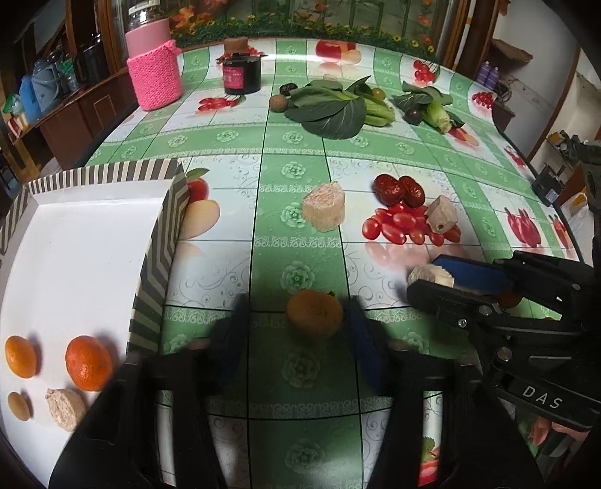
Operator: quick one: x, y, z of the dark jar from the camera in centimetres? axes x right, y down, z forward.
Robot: [-7.6, -23.7, 24.8]
